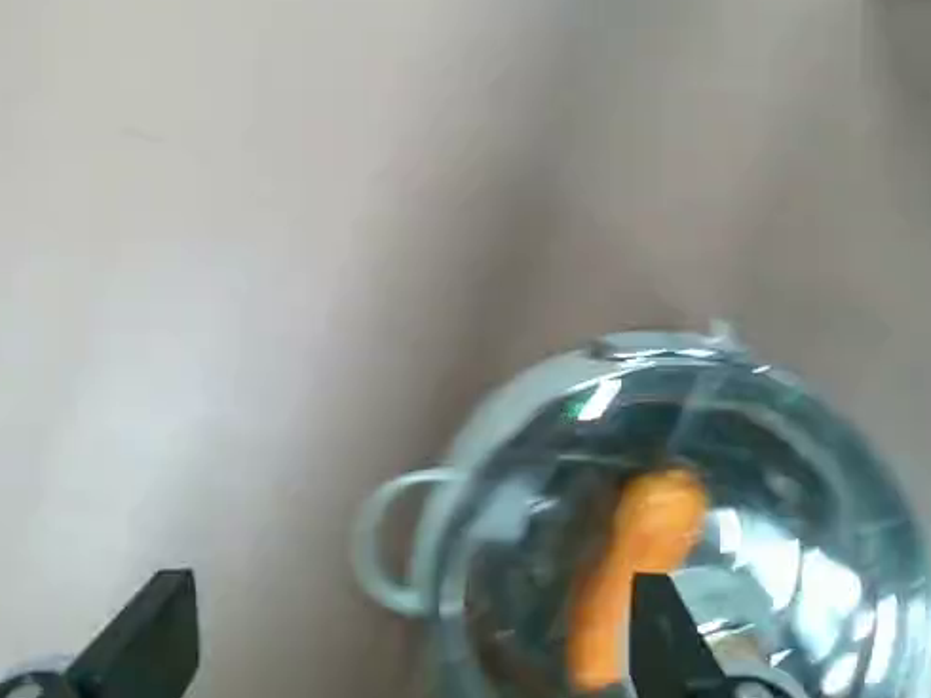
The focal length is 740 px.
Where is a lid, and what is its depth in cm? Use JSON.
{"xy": [692, 465], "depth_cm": 40.0}
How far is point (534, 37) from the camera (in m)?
0.48
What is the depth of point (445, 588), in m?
0.35
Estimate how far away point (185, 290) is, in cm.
47.7
